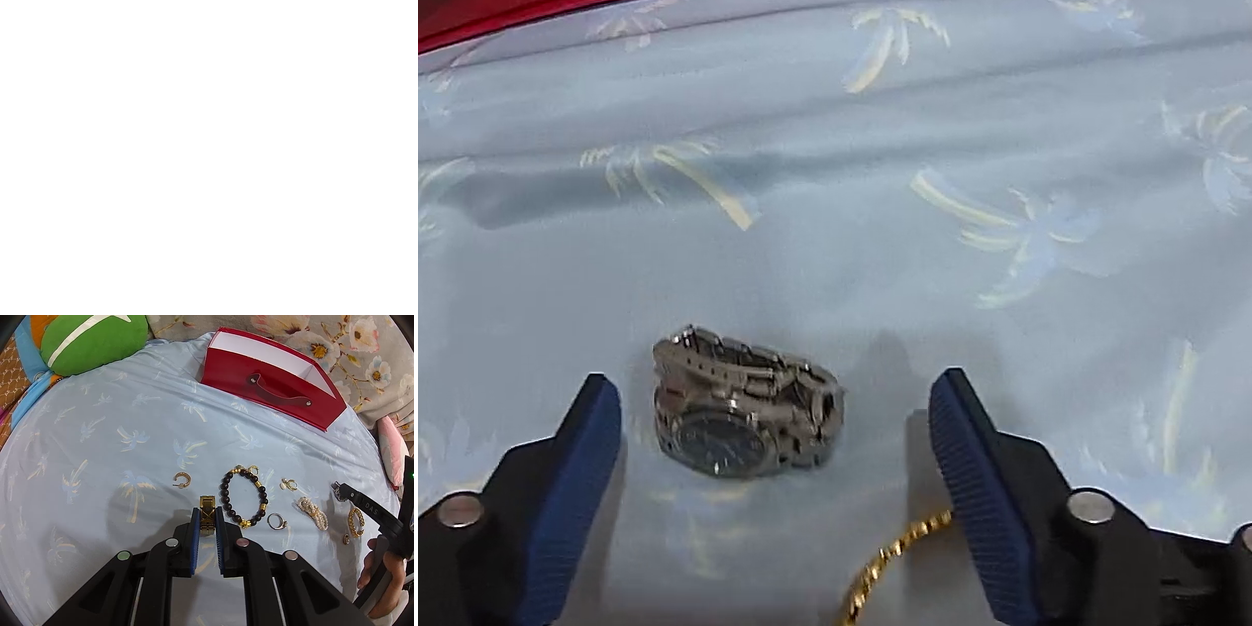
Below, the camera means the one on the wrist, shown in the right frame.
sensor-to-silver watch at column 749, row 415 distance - 4.8 in
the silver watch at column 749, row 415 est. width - 1.6 in
